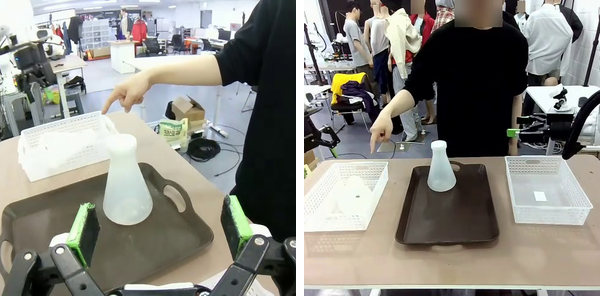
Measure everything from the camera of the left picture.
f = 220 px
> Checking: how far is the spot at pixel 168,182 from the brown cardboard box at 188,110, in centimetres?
165.4cm
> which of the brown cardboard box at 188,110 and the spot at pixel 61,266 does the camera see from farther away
The brown cardboard box at 188,110
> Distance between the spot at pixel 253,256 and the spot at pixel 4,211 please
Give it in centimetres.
51.5cm
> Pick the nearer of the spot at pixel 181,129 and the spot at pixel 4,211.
The spot at pixel 4,211
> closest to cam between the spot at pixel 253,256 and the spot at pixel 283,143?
The spot at pixel 253,256
